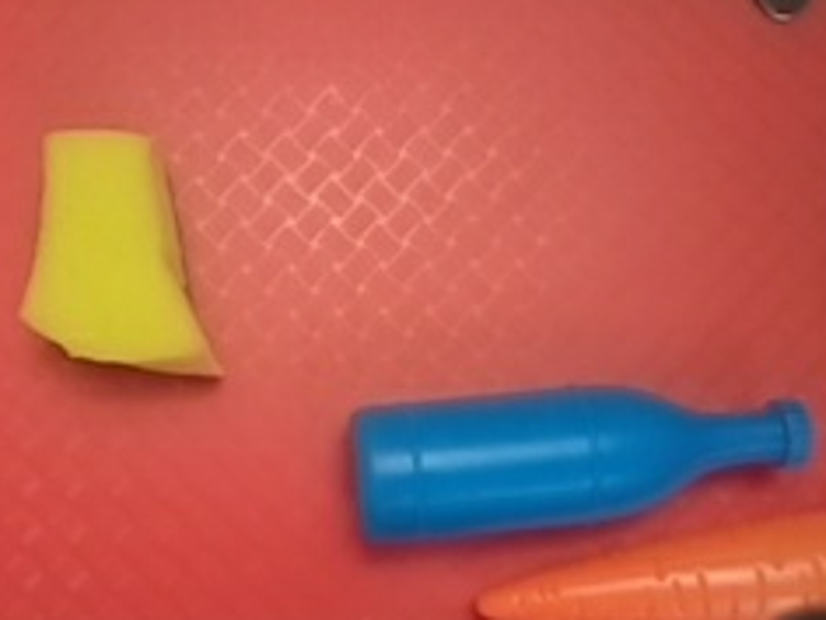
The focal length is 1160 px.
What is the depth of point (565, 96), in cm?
29.1
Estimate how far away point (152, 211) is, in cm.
26.6
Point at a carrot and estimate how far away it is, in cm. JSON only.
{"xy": [691, 572], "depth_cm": 26.2}
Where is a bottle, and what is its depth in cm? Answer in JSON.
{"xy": [551, 460], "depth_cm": 25.7}
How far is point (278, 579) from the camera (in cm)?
27.7
